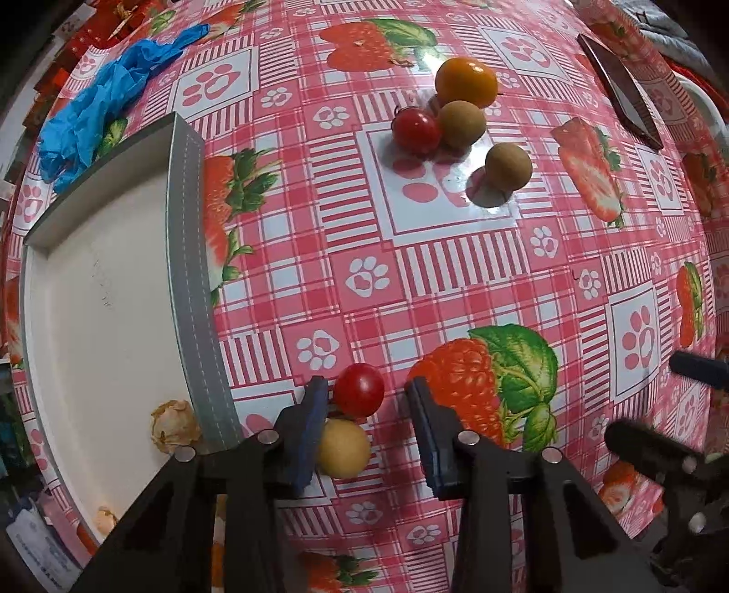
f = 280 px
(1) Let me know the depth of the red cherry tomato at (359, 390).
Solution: 111 millimeters.
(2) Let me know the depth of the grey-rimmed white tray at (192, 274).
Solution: 108 millimeters.
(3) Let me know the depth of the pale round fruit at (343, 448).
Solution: 104 millimeters.
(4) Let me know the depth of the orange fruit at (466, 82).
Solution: 104 millimeters.
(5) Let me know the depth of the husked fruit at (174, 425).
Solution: 99 millimeters.
